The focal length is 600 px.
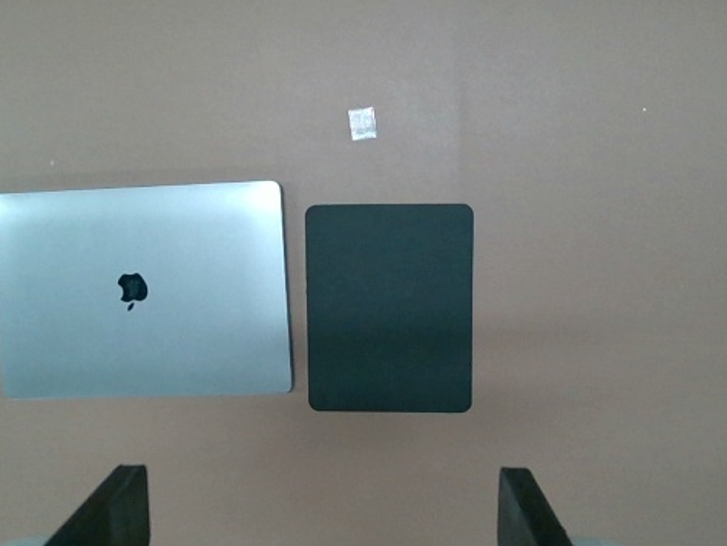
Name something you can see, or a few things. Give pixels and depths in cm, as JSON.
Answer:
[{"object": "laptop", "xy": [138, 290], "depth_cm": 58.8}]

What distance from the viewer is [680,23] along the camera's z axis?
53.5cm

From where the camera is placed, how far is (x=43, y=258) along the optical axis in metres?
0.591

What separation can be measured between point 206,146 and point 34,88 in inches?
7.17

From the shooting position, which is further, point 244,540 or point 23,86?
point 244,540

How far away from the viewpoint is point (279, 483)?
24.18 inches

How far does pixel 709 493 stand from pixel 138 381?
0.579 metres

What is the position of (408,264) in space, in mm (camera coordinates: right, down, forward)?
(44, -8, 576)

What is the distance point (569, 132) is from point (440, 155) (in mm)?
122

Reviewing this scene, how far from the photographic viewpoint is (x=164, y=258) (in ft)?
1.910

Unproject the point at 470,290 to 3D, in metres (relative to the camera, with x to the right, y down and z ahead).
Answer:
(0.103, 0.017, 0.576)

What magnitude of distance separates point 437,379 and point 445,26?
0.337 meters

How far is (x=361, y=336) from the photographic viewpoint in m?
0.588

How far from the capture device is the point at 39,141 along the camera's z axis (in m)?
0.584

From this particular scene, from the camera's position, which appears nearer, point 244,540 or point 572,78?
point 572,78

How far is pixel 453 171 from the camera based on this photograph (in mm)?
564

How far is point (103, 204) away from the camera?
0.580 metres
